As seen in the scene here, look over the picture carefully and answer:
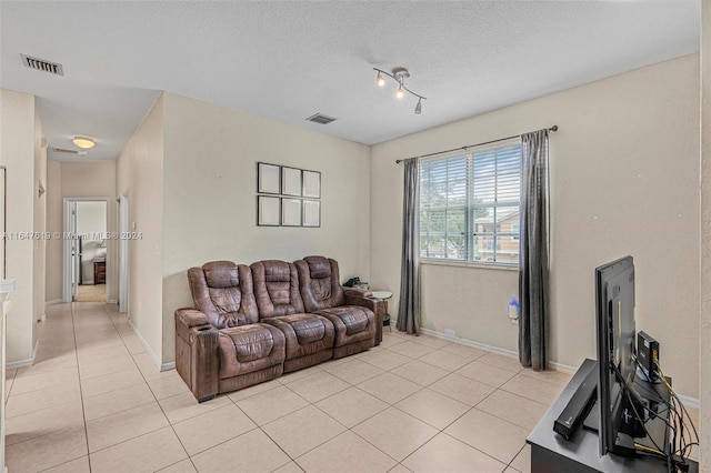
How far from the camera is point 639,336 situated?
1.57 metres

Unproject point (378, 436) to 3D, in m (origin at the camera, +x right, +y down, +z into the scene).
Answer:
(0.16, 1.38, 2.33)

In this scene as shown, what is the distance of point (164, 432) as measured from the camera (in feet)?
7.81

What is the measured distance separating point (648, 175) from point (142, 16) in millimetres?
4101

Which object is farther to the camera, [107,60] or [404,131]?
[404,131]

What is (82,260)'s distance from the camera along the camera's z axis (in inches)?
369

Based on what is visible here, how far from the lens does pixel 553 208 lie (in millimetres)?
3477

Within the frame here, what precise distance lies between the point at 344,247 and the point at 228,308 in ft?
6.83

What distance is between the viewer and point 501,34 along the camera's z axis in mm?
2459

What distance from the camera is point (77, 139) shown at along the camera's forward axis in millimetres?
4844

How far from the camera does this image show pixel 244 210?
409 centimetres

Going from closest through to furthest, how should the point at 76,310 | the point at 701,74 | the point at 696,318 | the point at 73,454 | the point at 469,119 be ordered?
the point at 701,74 < the point at 73,454 < the point at 696,318 < the point at 469,119 < the point at 76,310

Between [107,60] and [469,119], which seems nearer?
[107,60]

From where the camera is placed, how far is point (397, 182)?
199 inches

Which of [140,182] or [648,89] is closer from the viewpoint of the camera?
[648,89]

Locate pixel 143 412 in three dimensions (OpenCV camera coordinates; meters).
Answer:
(-1.65, 1.37, 2.64)

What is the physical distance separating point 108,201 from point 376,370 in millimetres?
6472

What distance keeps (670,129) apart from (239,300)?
4.28m

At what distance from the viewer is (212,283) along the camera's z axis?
3.56 meters

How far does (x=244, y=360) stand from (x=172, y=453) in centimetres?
89

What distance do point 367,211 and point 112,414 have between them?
3953mm

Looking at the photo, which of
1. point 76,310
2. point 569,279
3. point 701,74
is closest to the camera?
point 701,74

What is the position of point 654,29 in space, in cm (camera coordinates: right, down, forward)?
(213, -147, 240)
